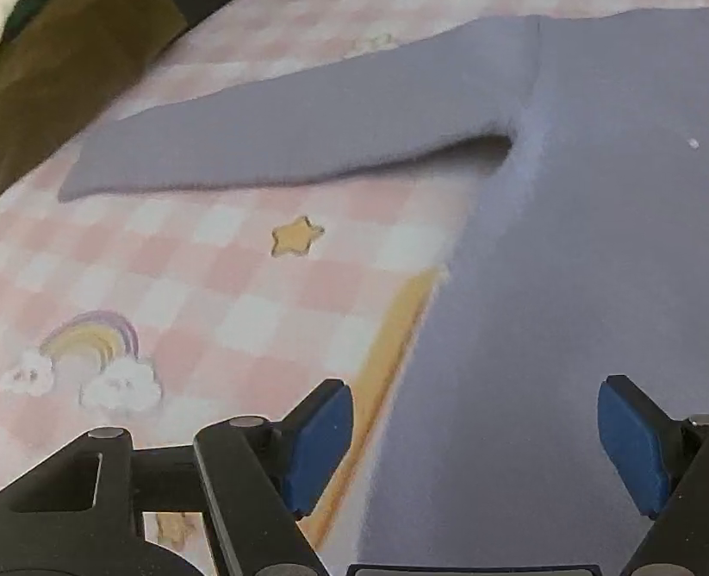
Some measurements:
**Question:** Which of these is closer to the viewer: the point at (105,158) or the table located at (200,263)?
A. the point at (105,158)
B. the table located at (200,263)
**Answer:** B

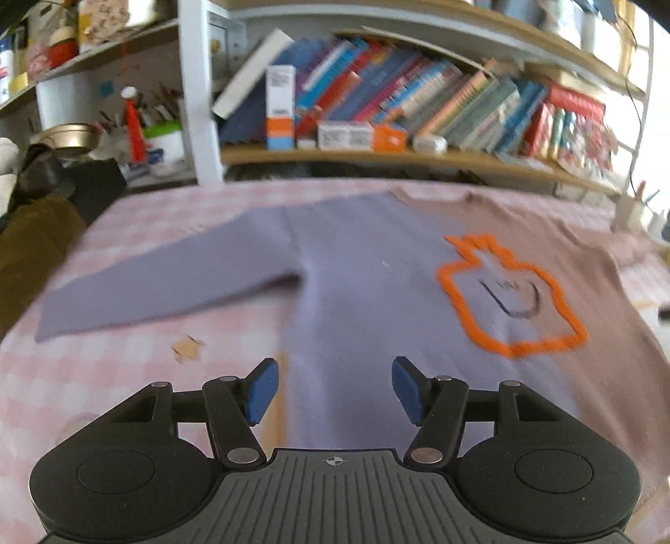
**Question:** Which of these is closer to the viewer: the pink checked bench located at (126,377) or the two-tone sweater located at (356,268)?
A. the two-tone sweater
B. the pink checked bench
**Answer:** B

